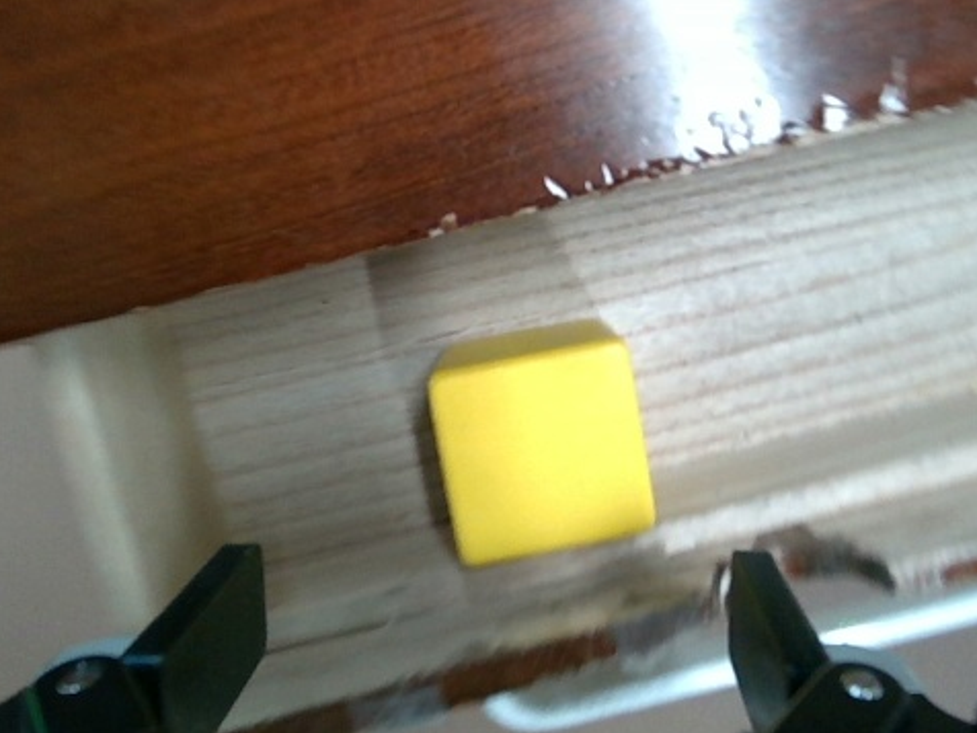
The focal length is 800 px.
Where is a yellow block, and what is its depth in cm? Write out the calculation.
Location: (536, 409)
Endpoints: (442, 459), (640, 421)
Size in pixels = √((640 - 442)² + (459 - 421)²) = 202 px
Real size ≈ 5.0 cm
Depth = focal length · real size / size in pixels = 800 · 5.0 / 202 = 19.8 cm
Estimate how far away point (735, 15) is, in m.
0.156
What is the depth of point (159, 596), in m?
0.197
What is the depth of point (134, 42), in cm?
15.1
